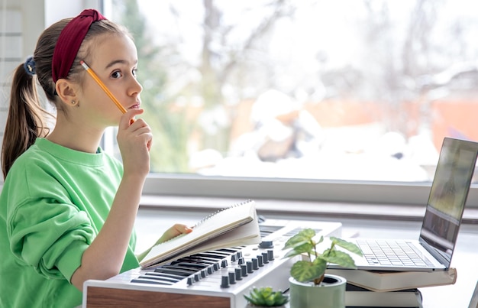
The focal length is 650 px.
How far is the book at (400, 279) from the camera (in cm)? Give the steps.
Endpoints: (327, 273), (457, 271)
Physical span ≈ 21.2 cm
Apparent span = √((457 − 327)² + (273 − 271)²) = 130 px
Depth = focal length × physical span ÷ apparent span = 650 × 21.2 ÷ 130 = 106.0 cm
